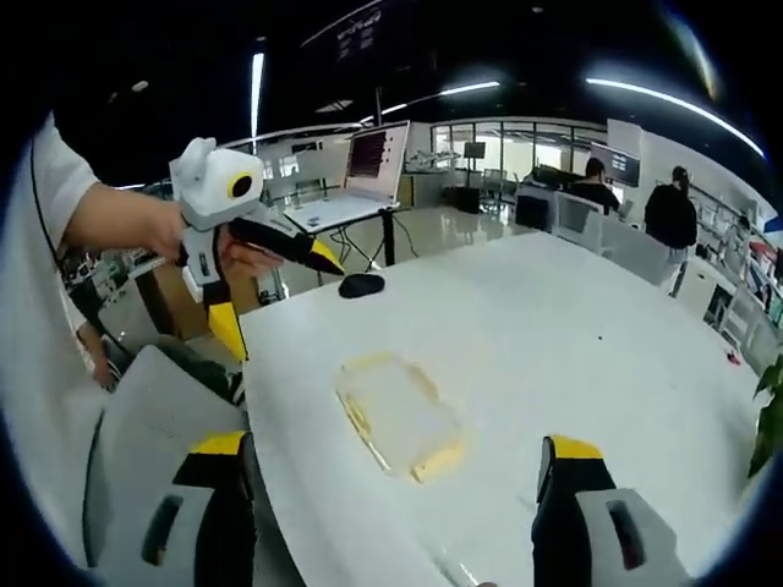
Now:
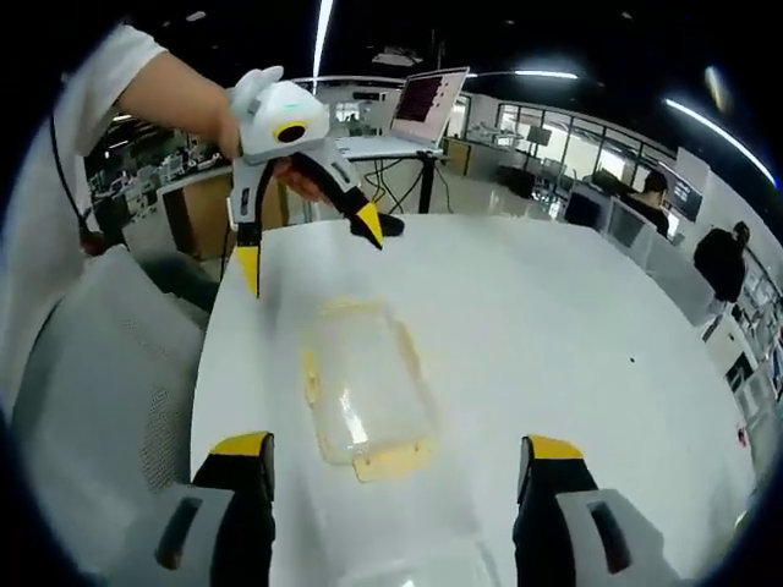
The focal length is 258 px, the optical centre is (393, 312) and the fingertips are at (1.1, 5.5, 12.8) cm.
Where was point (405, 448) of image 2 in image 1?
[446, 450]
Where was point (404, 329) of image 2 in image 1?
[416, 368]
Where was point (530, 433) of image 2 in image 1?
[550, 433]
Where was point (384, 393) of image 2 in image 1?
[417, 417]
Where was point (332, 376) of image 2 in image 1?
[372, 417]
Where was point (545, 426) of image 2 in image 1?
[553, 415]
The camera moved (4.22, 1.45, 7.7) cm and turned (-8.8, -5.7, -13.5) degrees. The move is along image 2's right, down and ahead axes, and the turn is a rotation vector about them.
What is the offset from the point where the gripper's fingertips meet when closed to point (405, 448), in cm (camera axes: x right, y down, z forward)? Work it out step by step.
Match in image 1: (446, 450)
Lens distortion: noticeable, but triangulation still works here
With the camera's turn undone = (446, 450) rotated by (8.8, 5.7, 13.5) degrees = (441, 416)
Disparity in x = 441 - 405 = 36 px
Pixels from centre = 441 - 393 = 48 px
Depth = (focal length * move right - pixels from centre * move ahead) / disparity = (258 * 4.22 - 48 * 7.7) / 36 = (1088.76 - 369.6) / 36 = 719.16 / 36 = 20.0 cm
Right of the camera: about 1.1 cm
Down from the camera: about 11.7 cm
From the fingertips = (right, down, depth) - fingertips = (1.1, 11.7, 20.0) - (1.1, 5.5, 12.8) = (0.0, 6.2, 7.2) cm
Between the fingers? no
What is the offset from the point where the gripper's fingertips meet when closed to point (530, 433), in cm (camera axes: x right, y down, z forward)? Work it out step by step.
Match in image 1: (550, 433)
Lens distortion: too large to triangulate
Depth: about 21.0 cm
Right of the camera: about 13.7 cm
Down from the camera: about 12.1 cm
From the fingertips = (right, down, depth) - fingertips = (13.7, 12.1, 21.0) - (1.1, 5.5, 12.8) = (12.6, 6.6, 8.2) cm
Between the fingers? no
